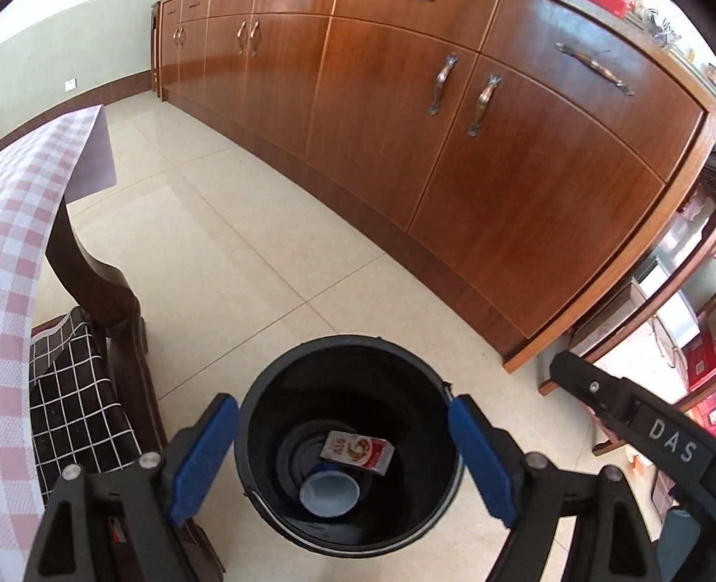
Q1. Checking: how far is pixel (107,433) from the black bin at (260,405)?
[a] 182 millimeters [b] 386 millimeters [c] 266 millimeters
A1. [c]

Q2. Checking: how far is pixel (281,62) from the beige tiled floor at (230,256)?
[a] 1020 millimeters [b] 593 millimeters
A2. [b]

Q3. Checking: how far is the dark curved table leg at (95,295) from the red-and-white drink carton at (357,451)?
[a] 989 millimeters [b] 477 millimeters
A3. [b]

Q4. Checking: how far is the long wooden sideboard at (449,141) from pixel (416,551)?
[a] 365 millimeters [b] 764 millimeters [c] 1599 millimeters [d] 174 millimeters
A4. [b]

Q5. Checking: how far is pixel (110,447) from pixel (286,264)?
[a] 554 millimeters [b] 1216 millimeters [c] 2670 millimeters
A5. [a]

